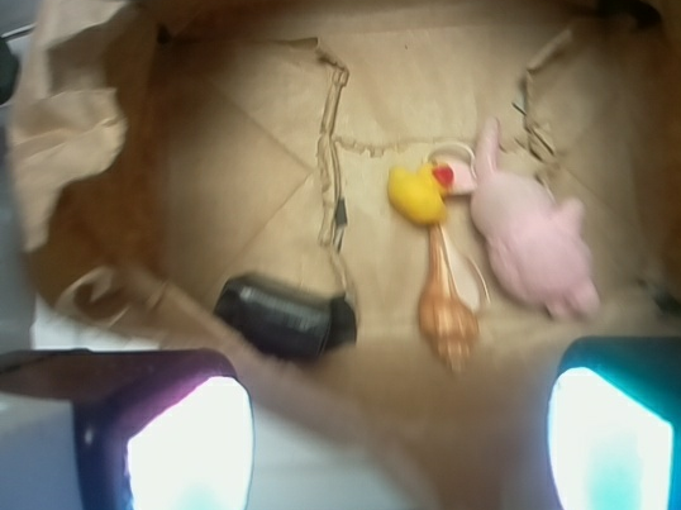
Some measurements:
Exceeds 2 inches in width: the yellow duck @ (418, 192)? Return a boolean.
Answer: False
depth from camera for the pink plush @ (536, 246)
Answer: 7.0 inches.
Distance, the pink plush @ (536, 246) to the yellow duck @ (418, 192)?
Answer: 2.2 inches.
